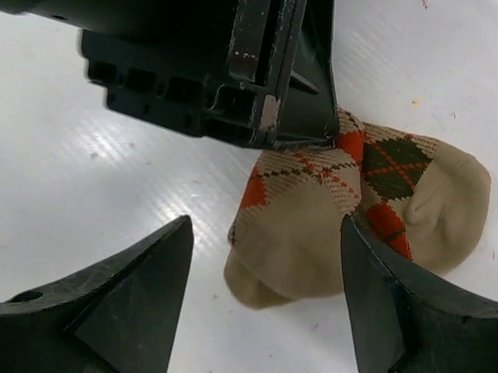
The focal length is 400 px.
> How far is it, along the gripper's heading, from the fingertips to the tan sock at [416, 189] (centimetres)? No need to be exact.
4 cm
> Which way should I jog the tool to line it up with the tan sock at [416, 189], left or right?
right
